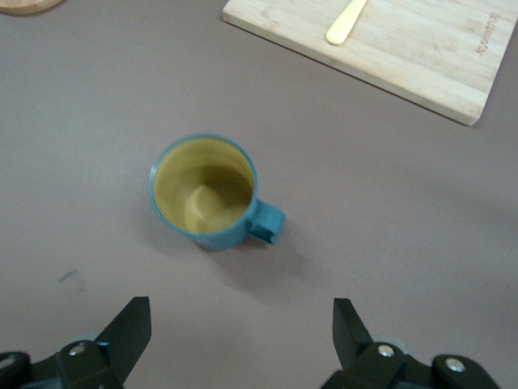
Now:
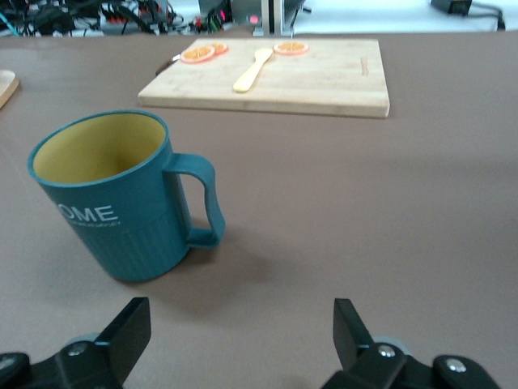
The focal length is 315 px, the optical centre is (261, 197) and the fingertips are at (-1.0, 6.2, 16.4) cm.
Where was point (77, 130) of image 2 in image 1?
[180, 151]
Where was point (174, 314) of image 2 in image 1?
[232, 282]
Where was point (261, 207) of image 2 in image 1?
[314, 206]
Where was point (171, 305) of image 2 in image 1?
[231, 275]
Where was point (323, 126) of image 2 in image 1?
[402, 117]
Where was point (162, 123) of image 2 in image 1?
[247, 158]
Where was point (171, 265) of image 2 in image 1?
[235, 245]
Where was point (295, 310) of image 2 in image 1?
[313, 305]
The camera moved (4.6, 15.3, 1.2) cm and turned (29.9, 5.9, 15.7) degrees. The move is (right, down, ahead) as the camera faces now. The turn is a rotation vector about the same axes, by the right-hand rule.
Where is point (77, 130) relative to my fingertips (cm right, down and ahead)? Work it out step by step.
Same point in image 1: (180, 151)
Lens distortion: small
Corrected for the turn = (180, 151) rotated by (-29.9, -5.9, -15.7) degrees = (149, 354)
Parallax in y = 354 − 130 = 224 px
Pixels from centre = 354 − 197 = 157 px
Depth = (focal length × move down − pixels from centre × move ahead) / parallax = (315 × 15.3 − 157 × 1.2) / 224 = (4819.5 − 188.4) / 224 = 4631.1 / 224 = 20.7 cm
Right of the camera = (x − centre x) × depth / focal length = (77 − 261) × 20.7 / 315 = -12.1 cm
Down from the camera = (y − centre y) × depth / focal length = (130 − 197) × 20.7 / 315 = -4.4 cm
From the fingertips = (right, down, depth) − fingertips = (-12.1, -4.4, 20.7) − (-1.0, 6.2, 16.4) = (-11.1, -10.6, 4.3) cm
Between the fingers? no
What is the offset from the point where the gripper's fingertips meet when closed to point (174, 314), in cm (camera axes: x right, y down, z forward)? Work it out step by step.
Same point in image 1: (232, 282)
Lens distortion: small
Corrected for the turn = (232, 282) rotated by (-29.9, -5.9, -15.7) degrees = (244, 526)
Parallax in y = 526 − 314 = 212 px
Pixels from centre = 526 − 197 = 329 px
Depth = (focal length × move down − pixels from centre × move ahead) / parallax = (315 × 15.3 − 329 × 1.2) / 212 = (4819.5 − 394.8) / 212 = 4424.7 / 212 = 20.9 cm
Right of the camera = (x − centre x) × depth / focal length = (174 − 261) × 20.9 / 315 = -5.8 cm
Down from the camera = (y − centre y) × depth / focal length = (314 − 197) × 20.9 / 315 = 7.8 cm
From the fingertips = (right, down, depth) − fingertips = (-5.8, 7.8, 20.9) − (-1.0, 6.2, 16.4) = (-4.8, 1.6, 4.5) cm
Between the fingers? no
